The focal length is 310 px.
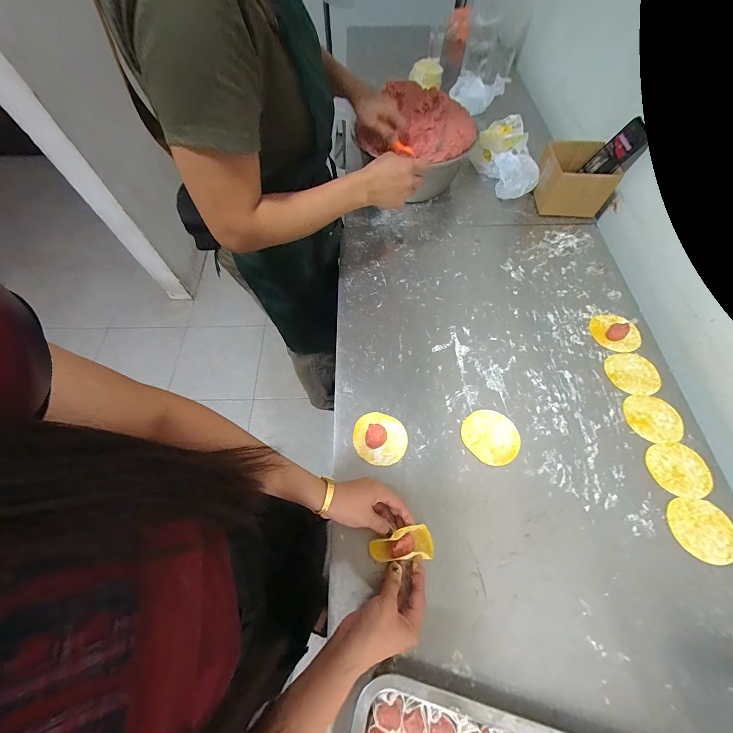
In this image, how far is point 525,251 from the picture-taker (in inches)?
26.94

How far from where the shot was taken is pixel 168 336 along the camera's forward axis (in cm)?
148.4

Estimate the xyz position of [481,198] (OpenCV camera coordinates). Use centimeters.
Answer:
(28.1, -41.2, 76.4)

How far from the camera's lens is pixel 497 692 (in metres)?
0.370

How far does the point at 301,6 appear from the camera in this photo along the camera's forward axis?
38.2 centimetres

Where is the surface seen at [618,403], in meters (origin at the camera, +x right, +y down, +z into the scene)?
(0.428, 0.063, 0.530)

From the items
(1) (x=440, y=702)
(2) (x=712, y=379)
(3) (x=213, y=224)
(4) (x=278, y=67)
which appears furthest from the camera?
(2) (x=712, y=379)

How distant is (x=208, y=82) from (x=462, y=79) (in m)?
0.793

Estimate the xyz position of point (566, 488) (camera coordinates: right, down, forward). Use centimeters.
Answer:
(30.2, 18.4, 47.1)

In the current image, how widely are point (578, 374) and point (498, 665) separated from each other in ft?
1.477

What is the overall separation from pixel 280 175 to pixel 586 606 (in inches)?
30.72

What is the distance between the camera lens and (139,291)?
1.510 meters

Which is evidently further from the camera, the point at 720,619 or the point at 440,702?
the point at 720,619

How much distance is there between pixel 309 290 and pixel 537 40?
1.136 metres

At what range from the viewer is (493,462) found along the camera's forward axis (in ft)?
1.600

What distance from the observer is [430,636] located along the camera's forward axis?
0.395 meters

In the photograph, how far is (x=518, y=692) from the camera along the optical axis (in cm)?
37.0

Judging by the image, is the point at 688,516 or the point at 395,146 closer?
the point at 688,516

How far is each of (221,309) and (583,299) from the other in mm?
1468

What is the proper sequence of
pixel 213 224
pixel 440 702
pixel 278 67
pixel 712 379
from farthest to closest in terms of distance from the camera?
pixel 712 379
pixel 213 224
pixel 278 67
pixel 440 702

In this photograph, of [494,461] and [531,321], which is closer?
[494,461]

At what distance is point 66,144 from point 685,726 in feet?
6.548

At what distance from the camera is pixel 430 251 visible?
26.92 inches
